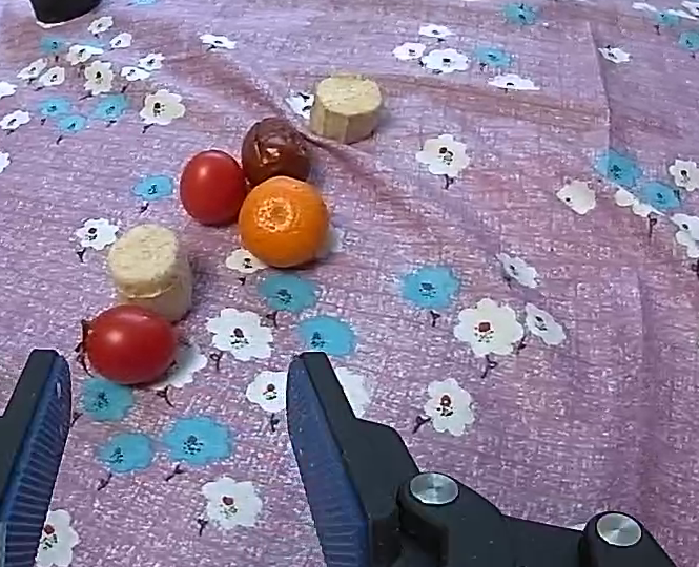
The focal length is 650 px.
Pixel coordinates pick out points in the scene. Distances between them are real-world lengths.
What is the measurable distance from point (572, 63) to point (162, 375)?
0.938 feet

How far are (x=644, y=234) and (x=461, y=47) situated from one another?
16.7 cm

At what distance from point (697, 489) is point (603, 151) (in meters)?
0.17

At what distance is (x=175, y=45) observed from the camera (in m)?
0.38

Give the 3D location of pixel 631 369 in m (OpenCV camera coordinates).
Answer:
(0.110, 0.035, 0.233)

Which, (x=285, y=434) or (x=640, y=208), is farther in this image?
(x=640, y=208)

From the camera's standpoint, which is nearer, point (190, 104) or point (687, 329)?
point (687, 329)

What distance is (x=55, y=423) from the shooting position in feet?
0.33

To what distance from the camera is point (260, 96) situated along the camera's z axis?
0.34 m

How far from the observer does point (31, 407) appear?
9.4cm

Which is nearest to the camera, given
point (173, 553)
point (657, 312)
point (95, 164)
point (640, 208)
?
point (173, 553)

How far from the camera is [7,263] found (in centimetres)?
27.5

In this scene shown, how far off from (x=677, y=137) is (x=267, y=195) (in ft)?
0.74

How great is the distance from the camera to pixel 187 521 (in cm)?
20.3

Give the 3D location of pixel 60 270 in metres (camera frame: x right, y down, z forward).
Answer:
(-0.130, -0.004, 0.273)

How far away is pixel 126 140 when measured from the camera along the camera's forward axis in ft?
1.08

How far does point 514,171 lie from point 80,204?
0.691 ft

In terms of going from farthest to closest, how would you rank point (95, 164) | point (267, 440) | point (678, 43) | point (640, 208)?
point (678, 43) → point (95, 164) → point (640, 208) → point (267, 440)

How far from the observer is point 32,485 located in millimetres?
86

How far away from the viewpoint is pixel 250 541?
200 mm

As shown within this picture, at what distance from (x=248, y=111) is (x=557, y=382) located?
21.3 cm

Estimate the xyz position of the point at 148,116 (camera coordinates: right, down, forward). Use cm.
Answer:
(-11.0, -9.3, 34.0)
